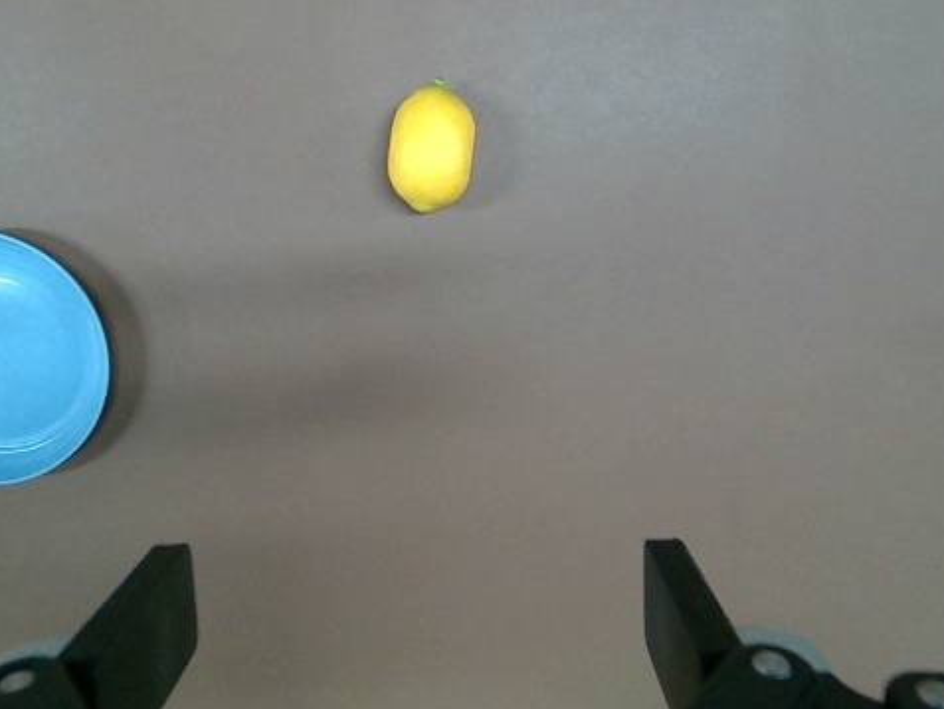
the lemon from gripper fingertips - 0.38 m
